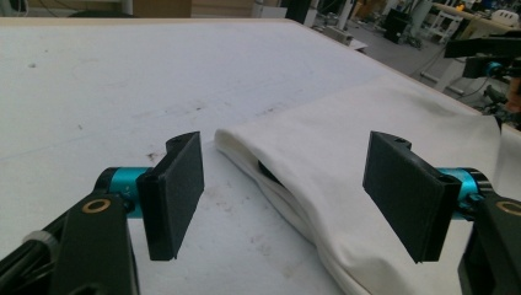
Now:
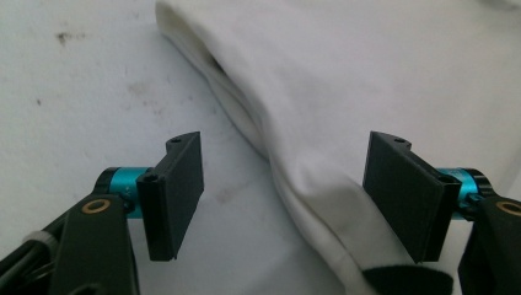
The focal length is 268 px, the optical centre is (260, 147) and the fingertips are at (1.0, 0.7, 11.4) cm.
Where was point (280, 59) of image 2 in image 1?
[312, 168]
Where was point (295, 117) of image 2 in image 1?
[329, 210]
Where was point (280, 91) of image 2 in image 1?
[317, 191]
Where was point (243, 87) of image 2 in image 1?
[293, 191]
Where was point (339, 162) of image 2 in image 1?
[363, 240]
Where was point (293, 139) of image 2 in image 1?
[331, 226]
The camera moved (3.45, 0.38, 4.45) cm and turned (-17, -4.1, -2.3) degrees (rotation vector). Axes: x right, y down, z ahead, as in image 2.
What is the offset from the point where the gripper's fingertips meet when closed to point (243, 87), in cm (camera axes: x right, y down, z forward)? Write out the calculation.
In image 1: (293, 191)
Lens distortion: small
With the camera's turn undone = (293, 191) rotated by (17, 4.1, 2.3) degrees = (312, 113)
Disparity in x = 312 - 243 = 69 px
Pixels from centre = 312 - 260 = 52 px
Depth = (focal length · move right - pixels from centre · move ahead) / disparity = (268 · 3.45 - 52 · 4.45) / 69 = (924.6 - 231.4) / 69 = 693.2 / 69 = 10.0 cm
Right of the camera = (x - centre x) · depth / focal length = (243 - 260) · 10.0 / 268 = -0.6 cm
Down from the camera = (y - centre y) · depth / focal length = (87 - 147) · 10.0 / 268 = -2.2 cm
Offset = (right, down, depth) - fingertips = (-0.6, -2.2, 10.0) - (1.0, 0.7, 11.4) = (-1.6, -2.9, -1.4) cm
If I closed now, would that point be between the fingertips? no
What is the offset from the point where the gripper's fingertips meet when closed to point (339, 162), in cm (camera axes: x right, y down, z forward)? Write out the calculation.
In image 1: (363, 240)
Lens distortion: small
With the camera's turn undone = (363, 240) rotated by (17, 4.1, 2.3) degrees = (377, 163)
Disparity in x = 377 - 339 = 38 px
Pixels from centre = 377 - 260 = 117 px
Depth = (focal length · move right - pixels from centre · move ahead) / disparity = (268 · 3.45 - 117 · 4.45) / 38 = (924.6 - 520.65) / 38 = 403.95 / 38 = 10.6 cm
Right of the camera = (x - centre x) · depth / focal length = (339 - 260) · 10.6 / 268 = 3.1 cm
Down from the camera = (y - centre y) · depth / focal length = (162 - 147) · 10.6 / 268 = 0.6 cm
Offset = (right, down, depth) - fingertips = (3.1, 0.6, 10.6) - (1.0, 0.7, 11.4) = (2.1, -0.1, -0.8) cm
If I closed now, would that point be between the fingertips? maybe
